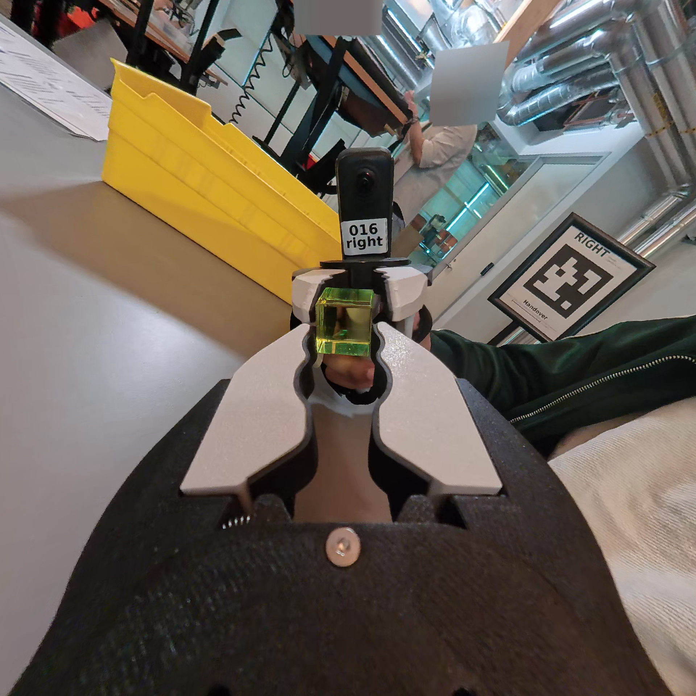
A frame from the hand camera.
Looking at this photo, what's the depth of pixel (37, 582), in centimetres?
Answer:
That's 9.8 centimetres.
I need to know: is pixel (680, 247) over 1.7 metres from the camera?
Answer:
Yes.
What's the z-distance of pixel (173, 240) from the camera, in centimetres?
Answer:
I'd say 30.3 centimetres.
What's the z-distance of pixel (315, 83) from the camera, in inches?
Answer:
Roughly 78.4 inches from the viewpoint.
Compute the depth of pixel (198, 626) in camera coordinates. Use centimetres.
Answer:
Looks like 4.1 centimetres.
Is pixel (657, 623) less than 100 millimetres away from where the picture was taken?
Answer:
No.
